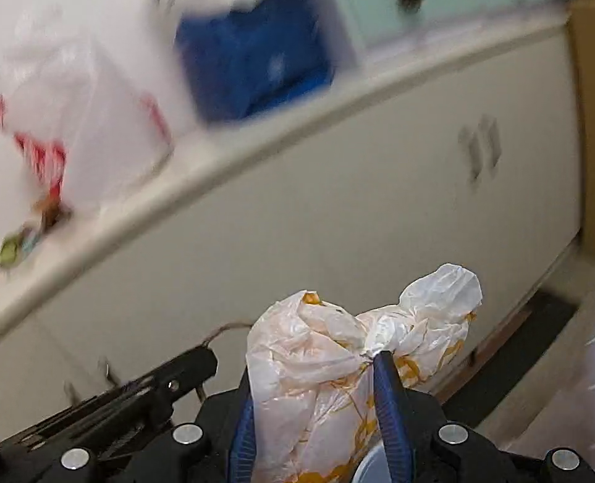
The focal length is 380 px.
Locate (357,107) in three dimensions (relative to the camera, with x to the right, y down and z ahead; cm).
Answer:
(8.4, -19.3, 52.0)

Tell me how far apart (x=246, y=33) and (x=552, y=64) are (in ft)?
2.44

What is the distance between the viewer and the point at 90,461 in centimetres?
6.5

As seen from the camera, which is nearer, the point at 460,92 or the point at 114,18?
the point at 460,92

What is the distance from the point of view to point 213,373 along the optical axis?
197 mm

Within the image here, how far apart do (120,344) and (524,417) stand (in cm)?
88.0

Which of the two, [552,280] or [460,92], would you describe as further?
[552,280]

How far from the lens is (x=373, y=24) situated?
60.1cm

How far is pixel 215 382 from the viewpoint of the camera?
0.54 metres

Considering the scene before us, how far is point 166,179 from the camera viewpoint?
0.51 meters

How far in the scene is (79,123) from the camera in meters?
0.48

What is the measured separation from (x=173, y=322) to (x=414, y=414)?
17.67 inches

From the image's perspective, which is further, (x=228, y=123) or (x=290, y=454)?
(x=228, y=123)

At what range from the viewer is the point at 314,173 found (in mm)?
522

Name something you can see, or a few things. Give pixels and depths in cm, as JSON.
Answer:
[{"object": "knotted white-and-orange plastic bag", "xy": [344, 356], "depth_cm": 11.8}]

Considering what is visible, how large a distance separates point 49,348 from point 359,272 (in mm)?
482

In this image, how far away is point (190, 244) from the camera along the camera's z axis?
1.532 ft

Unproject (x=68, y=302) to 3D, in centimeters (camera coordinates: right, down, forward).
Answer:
(-28.4, 7.1, 40.6)
